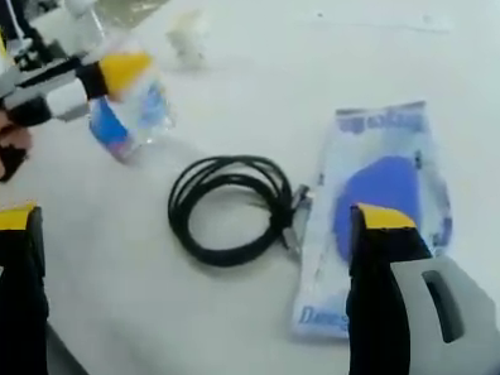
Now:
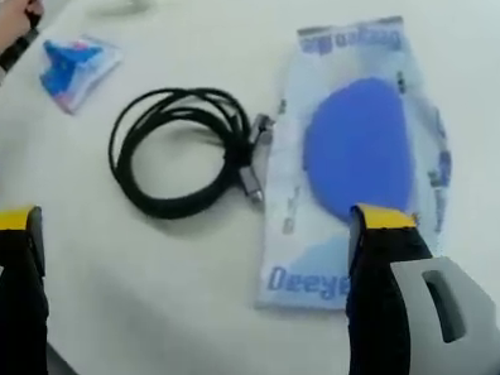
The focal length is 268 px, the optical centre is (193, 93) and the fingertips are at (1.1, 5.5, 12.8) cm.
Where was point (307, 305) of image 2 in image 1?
[331, 335]
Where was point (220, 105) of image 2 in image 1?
[268, 174]
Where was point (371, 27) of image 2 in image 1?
[398, 111]
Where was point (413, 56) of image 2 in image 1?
[432, 137]
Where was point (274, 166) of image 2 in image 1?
[311, 227]
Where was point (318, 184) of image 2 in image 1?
[344, 243]
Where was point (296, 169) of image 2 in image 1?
[327, 231]
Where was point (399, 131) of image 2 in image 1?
[412, 201]
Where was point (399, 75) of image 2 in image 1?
[417, 153]
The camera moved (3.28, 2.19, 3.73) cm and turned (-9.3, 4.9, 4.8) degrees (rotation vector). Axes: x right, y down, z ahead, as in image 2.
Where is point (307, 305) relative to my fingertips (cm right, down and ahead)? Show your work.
Same point in image 1: (331, 335)
Lens distortion: too large to triangulate
Estimated depth ≈ 9.1 cm
Right of the camera ≈ 5.6 cm
Down from the camera ≈ 10.5 cm
From the fingertips = (right, down, depth) - fingertips = (5.6, 10.5, 9.1) - (1.1, 5.5, 12.8) = (4.5, 5.0, -3.7) cm
Would the fingertips close on that exact spot? no
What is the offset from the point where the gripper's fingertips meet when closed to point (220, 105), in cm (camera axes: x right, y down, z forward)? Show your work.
Same point in image 1: (268, 174)
Lens distortion: too large to triangulate
Estimated depth ≈ 20.9 cm
Right of the camera = (x - centre x) · depth / focal length = (220 - 193) · 20.9 / 268 = 2.1 cm
Down from the camera = (y - centre y) · depth / focal length = (105 - 93) · 20.9 / 268 = 0.9 cm
From the fingertips = (right, down, depth) - fingertips = (2.1, 0.9, 20.9) - (1.1, 5.5, 12.8) = (1.0, -4.6, 8.1) cm
Would the fingertips close on that exact spot? no
